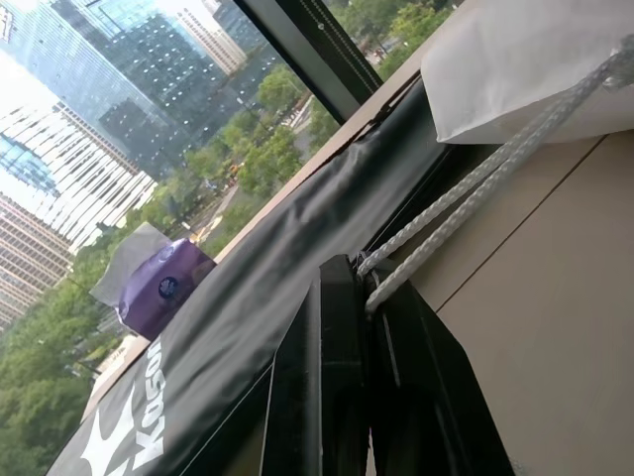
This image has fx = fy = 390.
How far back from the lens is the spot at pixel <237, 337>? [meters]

0.287 m

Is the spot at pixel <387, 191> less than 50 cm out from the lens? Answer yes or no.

Yes

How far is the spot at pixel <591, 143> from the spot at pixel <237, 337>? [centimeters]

25.6 cm

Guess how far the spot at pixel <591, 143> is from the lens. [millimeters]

211 mm

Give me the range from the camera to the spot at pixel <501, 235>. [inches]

8.4 in

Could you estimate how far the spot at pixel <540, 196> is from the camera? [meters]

0.213 m

